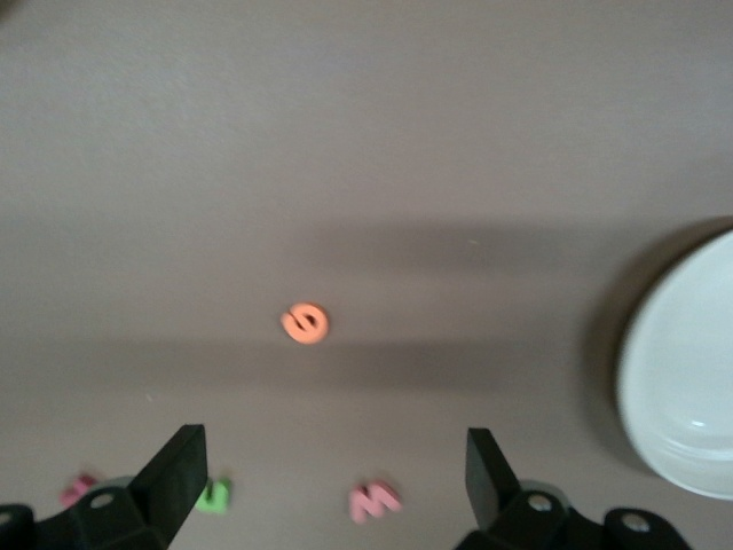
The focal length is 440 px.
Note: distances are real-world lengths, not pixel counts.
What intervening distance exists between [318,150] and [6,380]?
0.845 ft

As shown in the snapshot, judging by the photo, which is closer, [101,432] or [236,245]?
[236,245]

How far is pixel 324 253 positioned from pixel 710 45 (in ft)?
0.85

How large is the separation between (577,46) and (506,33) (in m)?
0.04

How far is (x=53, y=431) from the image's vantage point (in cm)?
30.2

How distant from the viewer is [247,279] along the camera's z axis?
0.921 ft

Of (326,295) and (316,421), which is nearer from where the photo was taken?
(326,295)

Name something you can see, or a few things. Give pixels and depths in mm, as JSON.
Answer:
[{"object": "beige plate", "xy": [687, 378], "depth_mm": 300}]

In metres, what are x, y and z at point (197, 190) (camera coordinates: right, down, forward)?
(-0.104, -0.052, 0.267)

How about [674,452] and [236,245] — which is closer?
[236,245]

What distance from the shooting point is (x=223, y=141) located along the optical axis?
0.26 metres

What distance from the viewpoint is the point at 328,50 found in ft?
0.82

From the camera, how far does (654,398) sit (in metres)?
0.30

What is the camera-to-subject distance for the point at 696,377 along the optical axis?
30.0 centimetres

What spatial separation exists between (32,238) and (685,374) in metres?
0.43

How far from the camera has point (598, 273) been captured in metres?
0.29

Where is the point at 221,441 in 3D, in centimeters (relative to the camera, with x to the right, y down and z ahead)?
(-10.3, 11.5, 30.8)

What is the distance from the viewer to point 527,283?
0.29 metres
